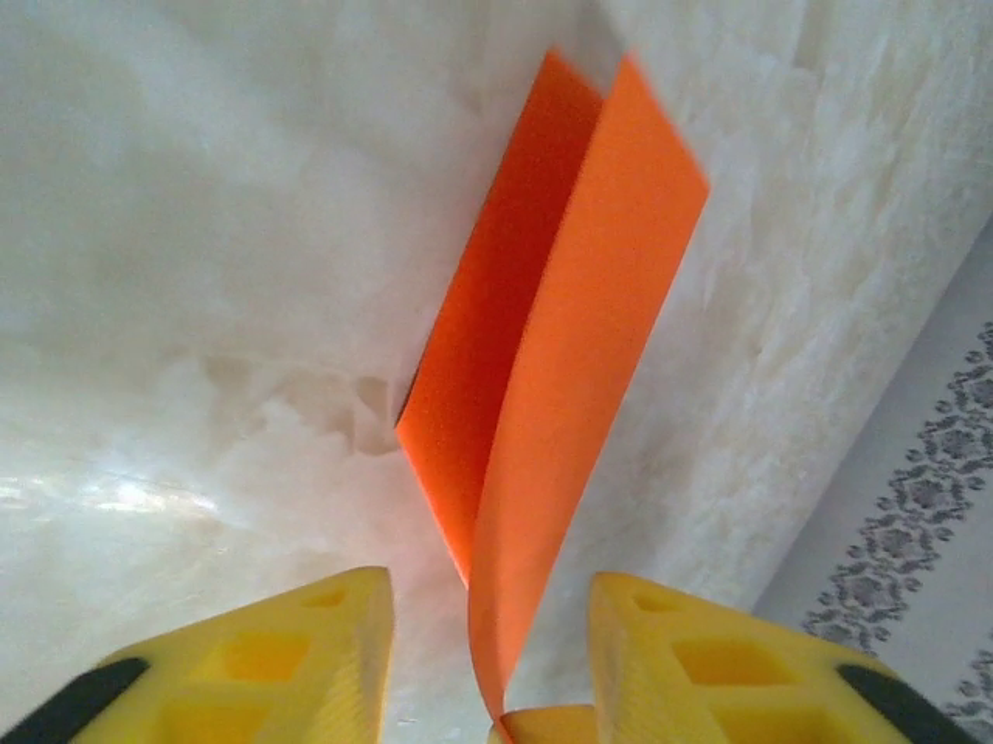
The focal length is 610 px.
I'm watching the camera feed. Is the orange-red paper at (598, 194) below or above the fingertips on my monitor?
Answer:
above
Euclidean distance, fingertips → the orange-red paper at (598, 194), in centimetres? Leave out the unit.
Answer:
10.4
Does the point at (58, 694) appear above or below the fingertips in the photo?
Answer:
below
